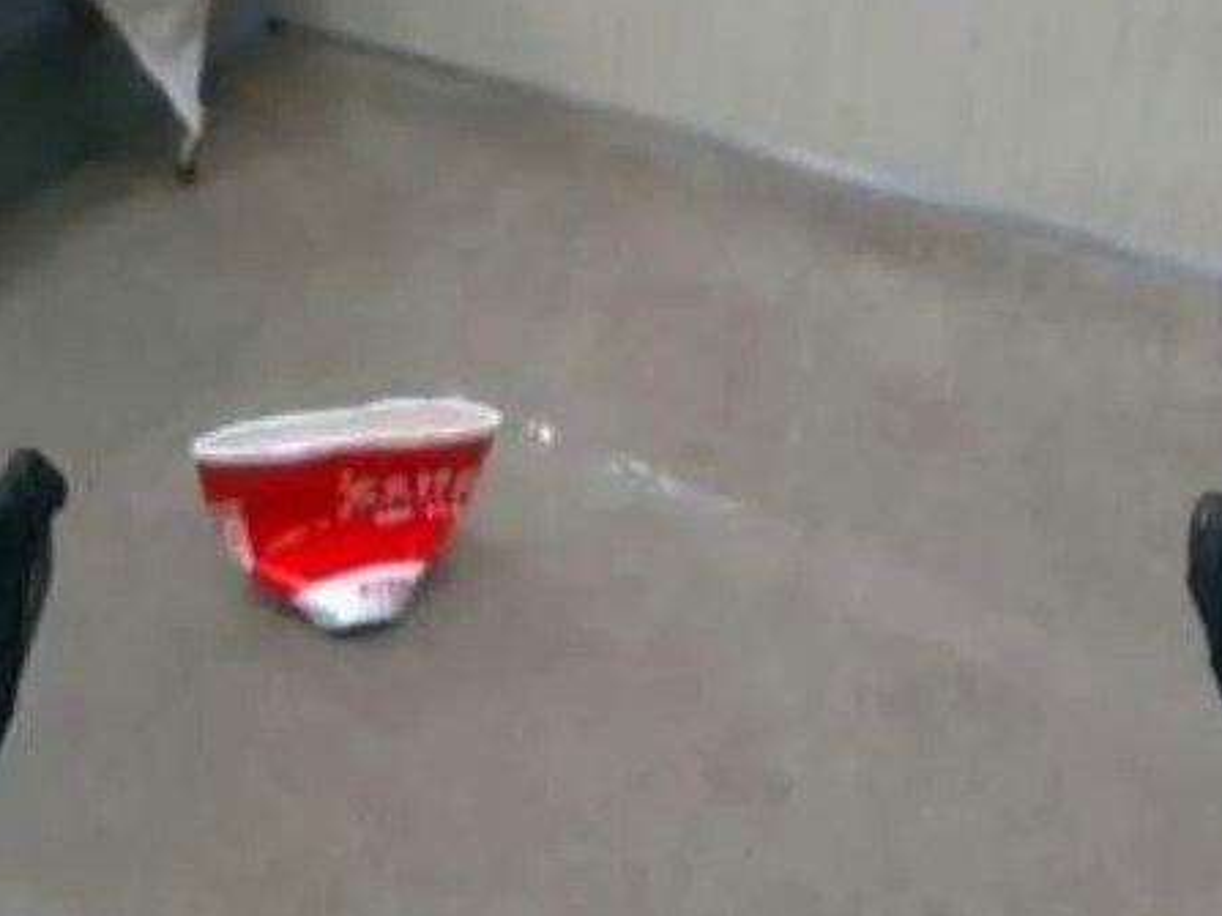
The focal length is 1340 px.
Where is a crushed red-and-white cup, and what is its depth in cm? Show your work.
Location: (334, 499)
Edges: (223, 535), (469, 501)
Apparent span = √((469 − 223)² + (535 − 501)²) = 248 px
Real span ≈ 13.2 cm
Distance = focal length × real span ÷ apparent span = 1340 × 13.2 ÷ 248 = 71.3 cm
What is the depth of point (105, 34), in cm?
103.4
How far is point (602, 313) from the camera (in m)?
0.975
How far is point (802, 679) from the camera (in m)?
0.715
